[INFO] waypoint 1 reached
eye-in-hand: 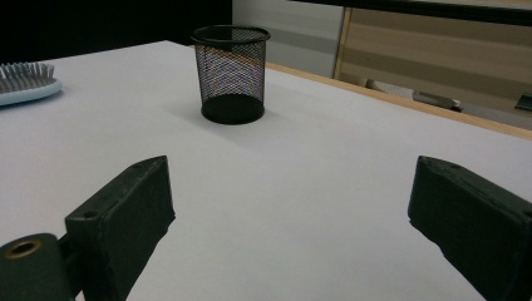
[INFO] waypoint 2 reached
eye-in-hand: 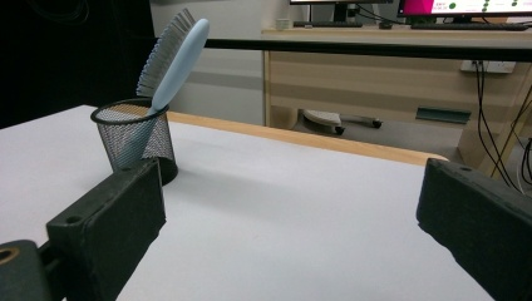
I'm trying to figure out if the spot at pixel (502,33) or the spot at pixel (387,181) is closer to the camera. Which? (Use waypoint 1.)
The spot at pixel (387,181)

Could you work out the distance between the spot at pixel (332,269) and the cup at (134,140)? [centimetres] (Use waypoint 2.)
25.3 centimeters

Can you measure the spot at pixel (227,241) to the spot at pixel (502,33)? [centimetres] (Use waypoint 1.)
137.1 centimeters

